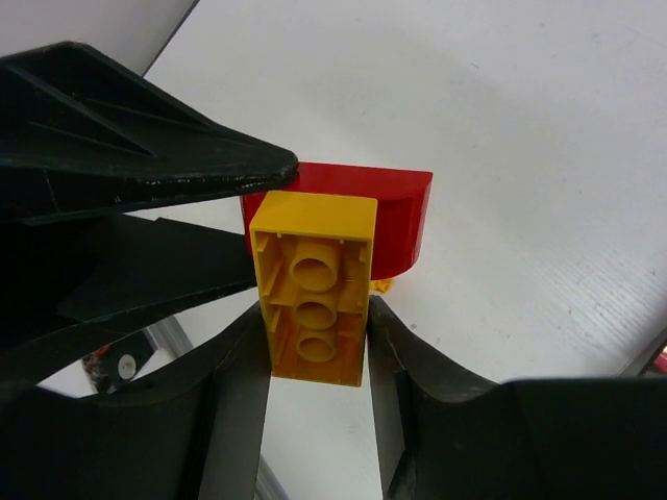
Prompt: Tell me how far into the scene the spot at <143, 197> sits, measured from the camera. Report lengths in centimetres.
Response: 10.3 cm

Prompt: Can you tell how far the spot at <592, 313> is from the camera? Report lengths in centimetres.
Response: 31.5 cm

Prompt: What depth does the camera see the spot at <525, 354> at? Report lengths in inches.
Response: 13.0 in

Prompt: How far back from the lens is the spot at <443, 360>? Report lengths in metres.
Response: 0.088 m

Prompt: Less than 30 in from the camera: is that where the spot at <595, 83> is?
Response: yep

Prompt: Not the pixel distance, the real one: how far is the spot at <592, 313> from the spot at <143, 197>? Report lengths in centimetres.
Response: 33.0 cm

